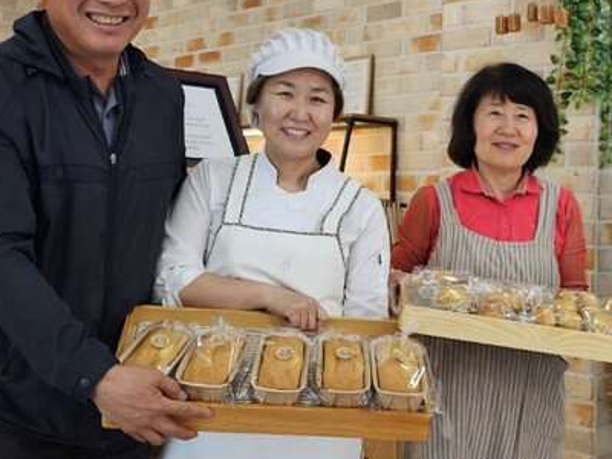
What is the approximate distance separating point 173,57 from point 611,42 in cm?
345

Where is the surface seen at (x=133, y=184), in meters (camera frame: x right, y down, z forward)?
(-0.32, -0.08, 1.85)

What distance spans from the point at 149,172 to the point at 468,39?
85.4 inches

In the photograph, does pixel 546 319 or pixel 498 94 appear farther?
pixel 498 94

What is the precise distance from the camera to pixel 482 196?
2223 mm

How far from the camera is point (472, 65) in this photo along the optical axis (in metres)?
3.73

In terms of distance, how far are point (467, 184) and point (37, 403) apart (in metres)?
1.05

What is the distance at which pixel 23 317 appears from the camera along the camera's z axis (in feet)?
5.30

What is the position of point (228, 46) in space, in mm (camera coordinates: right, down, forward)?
(-440, -1065, 5707)

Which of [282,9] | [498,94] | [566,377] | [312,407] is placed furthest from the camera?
[282,9]

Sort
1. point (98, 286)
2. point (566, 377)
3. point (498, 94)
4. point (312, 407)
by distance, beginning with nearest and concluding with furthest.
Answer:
point (312, 407) → point (98, 286) → point (498, 94) → point (566, 377)

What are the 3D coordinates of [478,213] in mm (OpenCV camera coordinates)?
(397, -37, 2208)

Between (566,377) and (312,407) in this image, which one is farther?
(566,377)

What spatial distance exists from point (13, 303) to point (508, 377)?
1064 mm

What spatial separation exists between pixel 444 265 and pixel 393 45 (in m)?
2.68

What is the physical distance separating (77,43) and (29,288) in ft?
1.54

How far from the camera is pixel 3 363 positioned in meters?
1.77

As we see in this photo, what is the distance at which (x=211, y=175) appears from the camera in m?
1.97

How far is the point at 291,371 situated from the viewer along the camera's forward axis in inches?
62.1

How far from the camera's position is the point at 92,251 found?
1804mm

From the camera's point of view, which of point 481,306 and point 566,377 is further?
point 566,377

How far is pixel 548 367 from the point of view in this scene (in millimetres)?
2154

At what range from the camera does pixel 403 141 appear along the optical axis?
4.54 m
